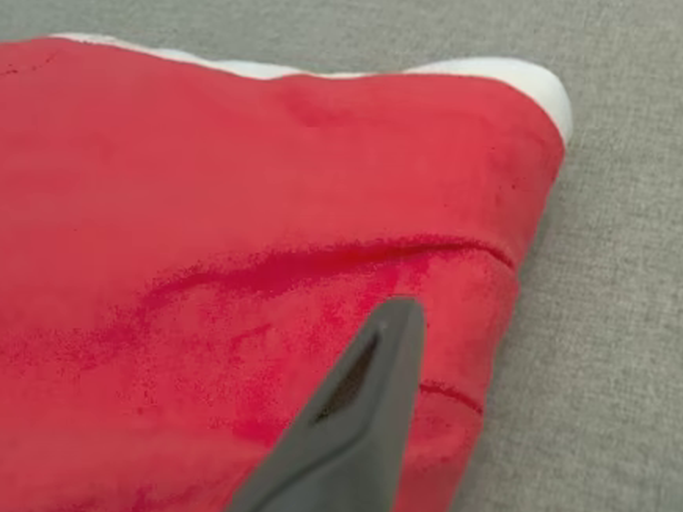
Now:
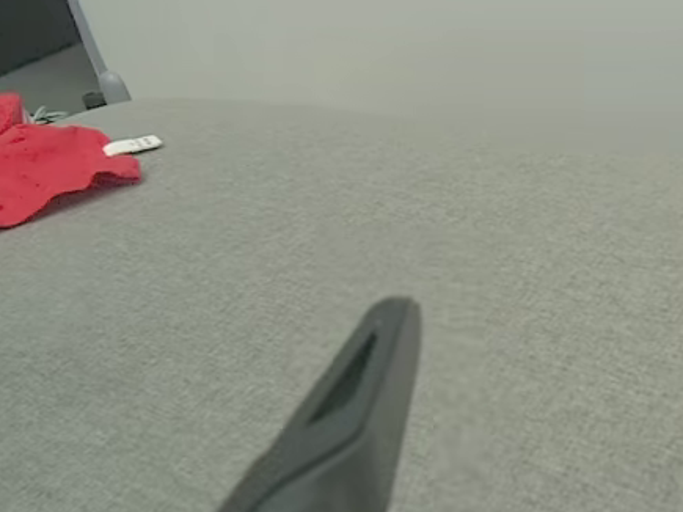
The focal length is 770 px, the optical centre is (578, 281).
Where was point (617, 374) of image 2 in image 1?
hidden
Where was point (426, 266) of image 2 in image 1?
out of view
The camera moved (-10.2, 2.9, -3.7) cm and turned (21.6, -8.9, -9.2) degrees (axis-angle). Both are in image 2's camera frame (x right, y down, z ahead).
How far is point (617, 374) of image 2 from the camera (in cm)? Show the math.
Match in image 1: hidden, so can't triangulate
Depth: about 24.3 cm
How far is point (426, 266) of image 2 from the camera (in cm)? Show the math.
Match in image 1: out of view, so can't triangulate
Depth: about 30.6 cm
